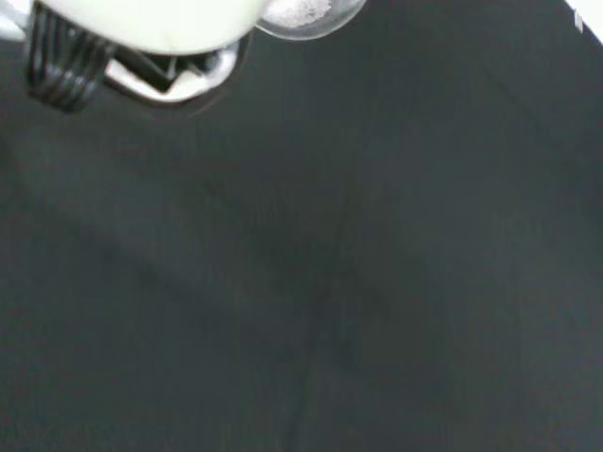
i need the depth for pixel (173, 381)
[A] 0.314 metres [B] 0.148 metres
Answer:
A
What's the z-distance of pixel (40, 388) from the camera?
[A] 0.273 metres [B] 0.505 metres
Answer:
A
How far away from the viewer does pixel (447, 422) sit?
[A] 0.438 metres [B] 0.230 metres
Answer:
A
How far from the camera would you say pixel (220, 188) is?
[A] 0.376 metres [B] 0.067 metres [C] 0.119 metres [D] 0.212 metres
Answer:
A
